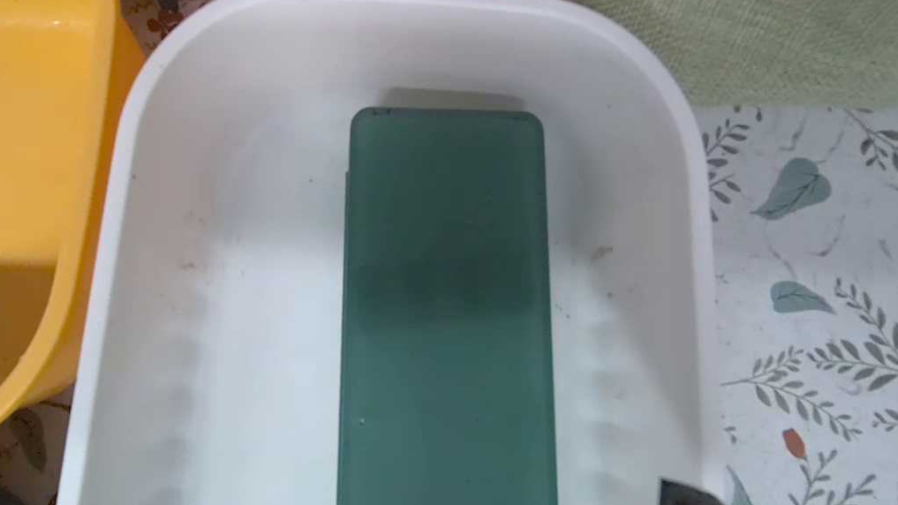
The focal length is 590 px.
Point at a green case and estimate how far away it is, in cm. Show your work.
Location: (449, 382)
Endpoints: (339, 430), (554, 430)
Apparent size = 554 - 339 = 215 px
Physical size ≈ 6.5 cm
Depth = focal length · physical size / apparent size = 590 · 6.5 / 215 = 17.8 cm
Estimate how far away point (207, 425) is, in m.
0.21
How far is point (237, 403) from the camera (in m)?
0.21
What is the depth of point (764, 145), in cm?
23.4
